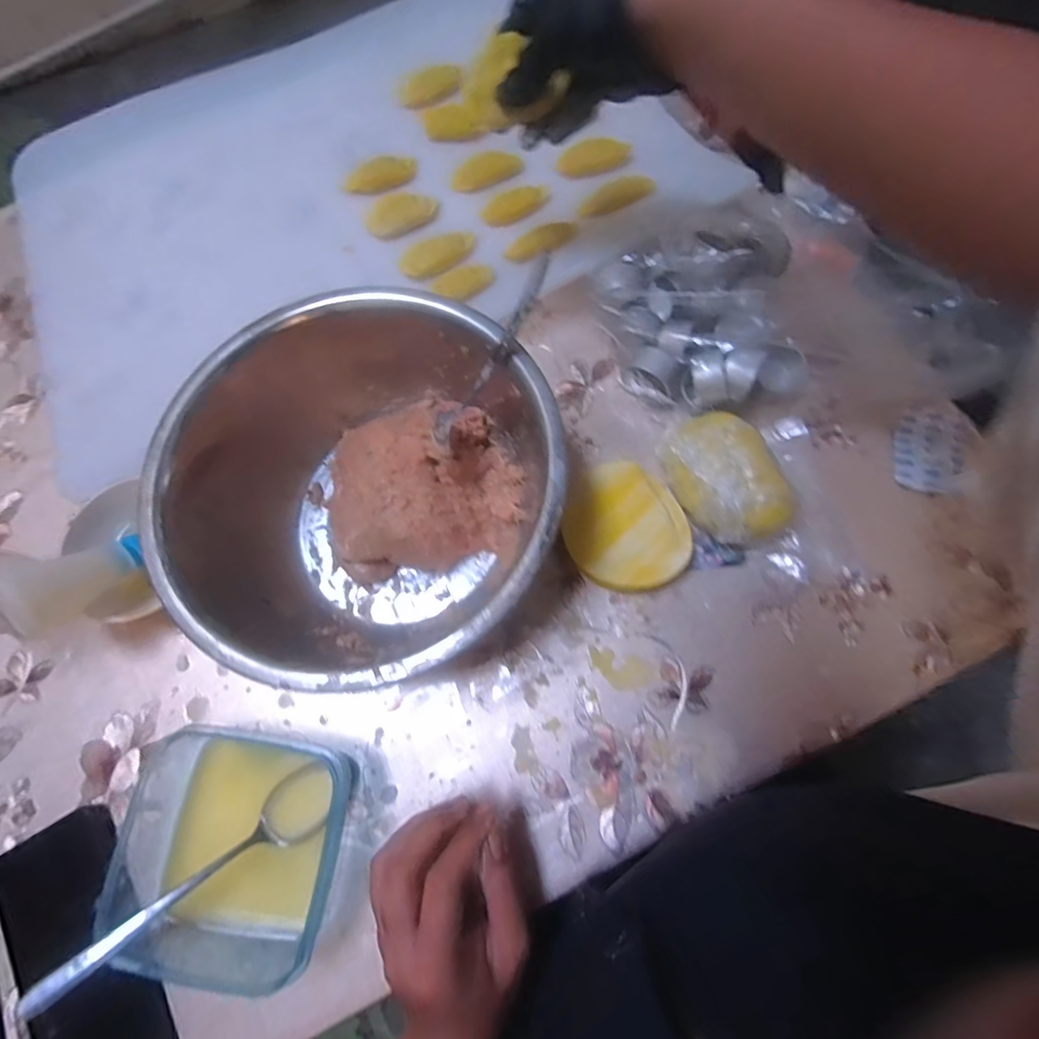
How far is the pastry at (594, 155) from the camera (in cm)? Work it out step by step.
Edges: (556, 164), (632, 152)
Physical size across the line of sight ≈ 7.3 cm
Size in the image = √((632 − 556)² + (164 − 152)²) = 77 px
Focal length ≈ 510 px
Depth = focal length × physical size ÷ size in the image = 510 × 7.3 ÷ 77 = 48.4 cm
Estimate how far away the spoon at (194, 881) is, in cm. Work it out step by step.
Edges: (15, 1027), (324, 769)
Physical size across the line of sight ≈ 25.0 cm
Size in the image = √((324 − 15)² + (1027 − 769)²) = 403 px
Depth = focal length × physical size ÷ size in the image = 510 × 25.0 ÷ 403 = 31.6 cm
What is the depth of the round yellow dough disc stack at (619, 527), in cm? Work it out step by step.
Edges: (625, 461), (625, 592)
Physical size across the line of sight ≈ 9.9 cm
Size in the image = 592 − 461 = 131 px
Depth = focal length × physical size ÷ size in the image = 510 × 9.9 ÷ 131 = 38.5 cm
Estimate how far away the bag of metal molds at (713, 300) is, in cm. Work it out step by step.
Edges: (595, 274), (782, 274)
Physical size across the line of sight ≈ 14.9 cm
Size in the image = 782 − 595 = 187 px
Depth = focal length × physical size ÷ size in the image = 510 × 14.9 ÷ 187 = 40.6 cm
